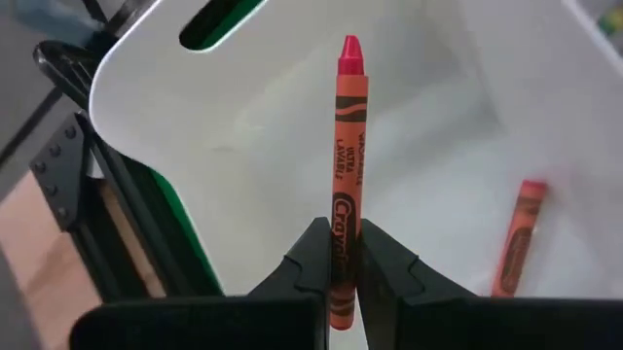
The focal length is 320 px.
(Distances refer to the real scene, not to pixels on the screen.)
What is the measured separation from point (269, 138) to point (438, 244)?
108 millimetres

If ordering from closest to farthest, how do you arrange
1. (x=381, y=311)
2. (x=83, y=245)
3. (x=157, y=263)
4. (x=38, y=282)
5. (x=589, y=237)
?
1. (x=381, y=311)
2. (x=589, y=237)
3. (x=157, y=263)
4. (x=83, y=245)
5. (x=38, y=282)

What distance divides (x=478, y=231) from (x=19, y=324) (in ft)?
1.224

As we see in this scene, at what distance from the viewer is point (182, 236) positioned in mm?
200

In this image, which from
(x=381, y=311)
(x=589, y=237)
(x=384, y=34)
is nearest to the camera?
(x=381, y=311)

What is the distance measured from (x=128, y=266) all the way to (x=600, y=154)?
0.274m

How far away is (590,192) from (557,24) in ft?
0.236

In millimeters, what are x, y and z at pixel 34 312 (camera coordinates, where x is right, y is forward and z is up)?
(-237, 264, -114)

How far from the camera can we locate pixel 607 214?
12.8cm

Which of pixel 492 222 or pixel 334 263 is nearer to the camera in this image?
pixel 334 263

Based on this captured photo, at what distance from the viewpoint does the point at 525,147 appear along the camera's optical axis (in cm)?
13.9

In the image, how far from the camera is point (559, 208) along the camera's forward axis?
135mm

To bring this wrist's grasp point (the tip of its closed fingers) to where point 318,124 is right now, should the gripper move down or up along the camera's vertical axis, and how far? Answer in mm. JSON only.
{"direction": "up", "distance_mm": 48}

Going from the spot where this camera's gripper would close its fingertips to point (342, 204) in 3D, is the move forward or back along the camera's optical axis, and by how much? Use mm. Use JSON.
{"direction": "back", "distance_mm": 21}

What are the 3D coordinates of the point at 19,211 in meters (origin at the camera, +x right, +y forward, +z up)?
(-0.250, 0.265, -0.029)

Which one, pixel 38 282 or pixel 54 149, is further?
pixel 38 282

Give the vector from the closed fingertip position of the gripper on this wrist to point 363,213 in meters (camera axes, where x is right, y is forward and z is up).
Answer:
(0.016, 0.057, 0.000)

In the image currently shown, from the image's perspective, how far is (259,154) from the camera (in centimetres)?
18.7

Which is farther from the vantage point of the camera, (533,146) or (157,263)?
(157,263)

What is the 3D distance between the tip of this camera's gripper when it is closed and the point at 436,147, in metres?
0.074

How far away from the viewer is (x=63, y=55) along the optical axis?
205 mm

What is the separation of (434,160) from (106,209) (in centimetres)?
22.5

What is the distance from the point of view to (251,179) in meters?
0.188

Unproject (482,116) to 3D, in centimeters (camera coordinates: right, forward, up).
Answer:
(7.8, 14.5, 2.9)

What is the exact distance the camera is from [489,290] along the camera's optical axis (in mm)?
146

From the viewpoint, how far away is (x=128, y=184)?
199mm
